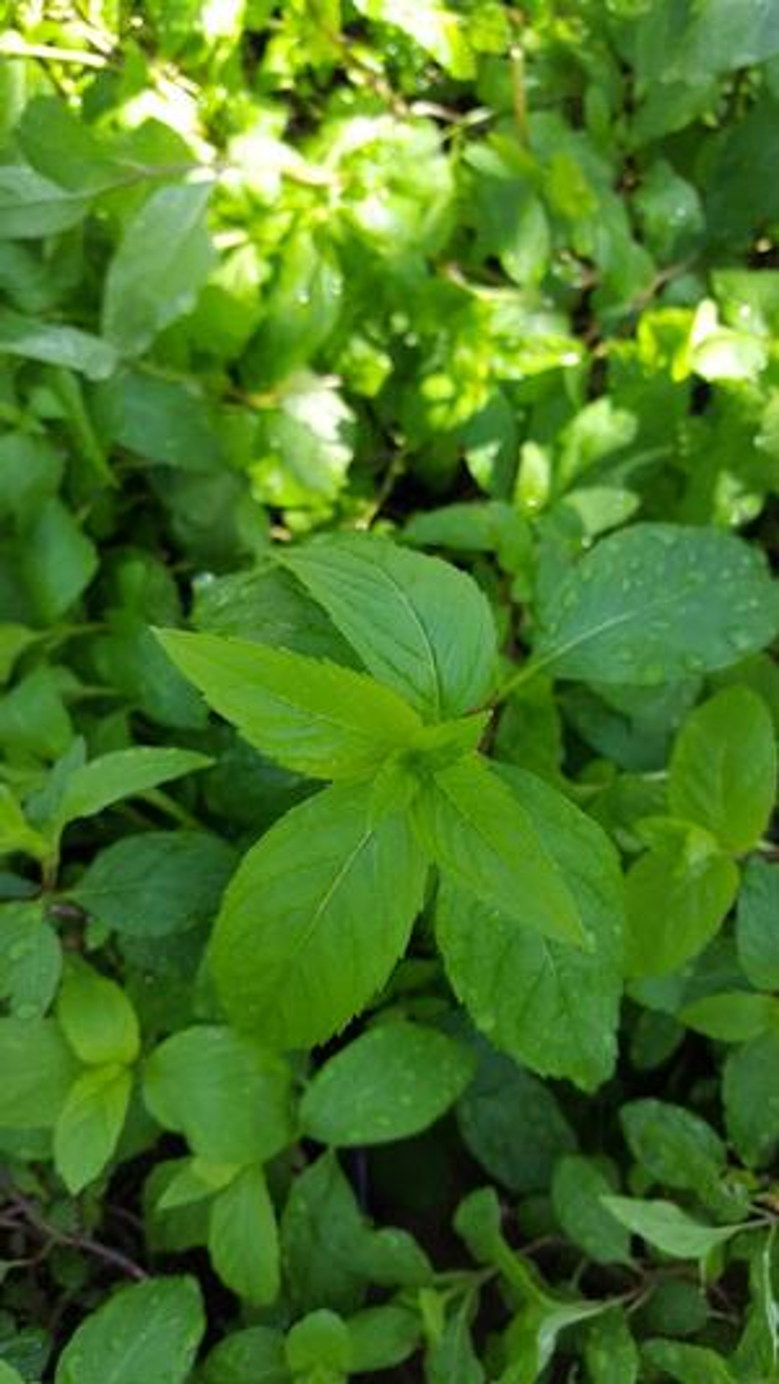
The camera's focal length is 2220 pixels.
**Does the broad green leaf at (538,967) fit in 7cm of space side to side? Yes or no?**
Yes

